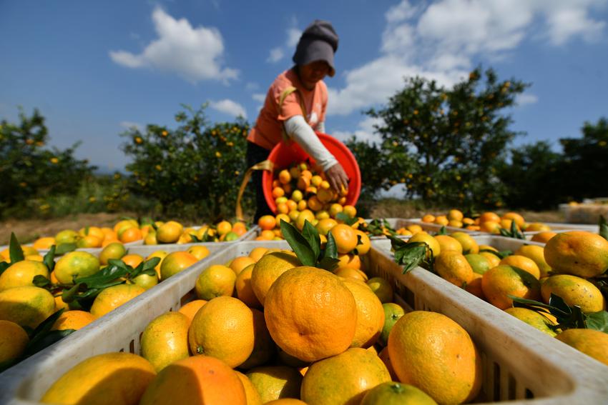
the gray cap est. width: 0.20 metres
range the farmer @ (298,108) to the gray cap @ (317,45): 0.34 metres
